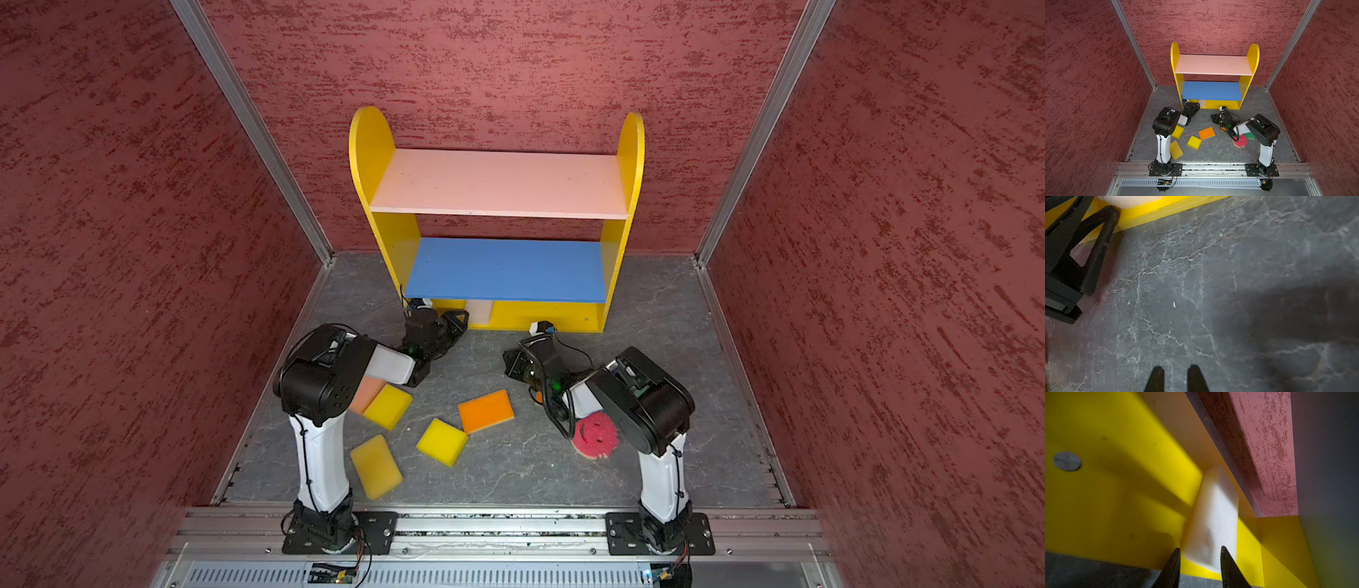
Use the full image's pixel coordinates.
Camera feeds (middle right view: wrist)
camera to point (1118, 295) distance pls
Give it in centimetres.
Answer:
~21.1 cm
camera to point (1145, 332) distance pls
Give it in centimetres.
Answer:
~17.8 cm
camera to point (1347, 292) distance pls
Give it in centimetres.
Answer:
~9.8 cm
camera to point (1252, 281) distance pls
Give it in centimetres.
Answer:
~12.5 cm
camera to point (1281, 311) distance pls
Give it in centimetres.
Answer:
~11.4 cm
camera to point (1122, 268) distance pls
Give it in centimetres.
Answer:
~21.5 cm
